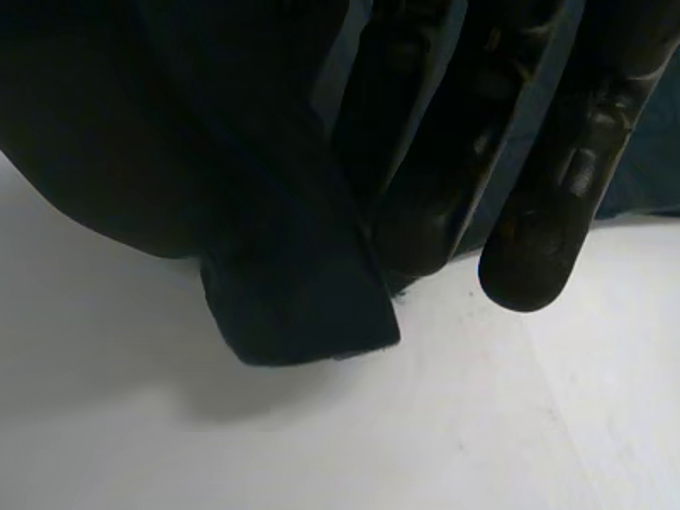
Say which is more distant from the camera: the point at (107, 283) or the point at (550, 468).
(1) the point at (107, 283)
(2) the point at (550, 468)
2
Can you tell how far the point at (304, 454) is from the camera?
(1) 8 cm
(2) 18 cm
2
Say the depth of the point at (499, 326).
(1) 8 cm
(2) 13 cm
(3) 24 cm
3
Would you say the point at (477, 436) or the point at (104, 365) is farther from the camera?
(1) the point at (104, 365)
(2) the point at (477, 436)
2
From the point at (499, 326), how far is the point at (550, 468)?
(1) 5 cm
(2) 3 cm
1
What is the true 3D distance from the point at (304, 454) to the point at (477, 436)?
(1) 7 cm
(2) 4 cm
1
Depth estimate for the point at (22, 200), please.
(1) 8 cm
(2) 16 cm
2
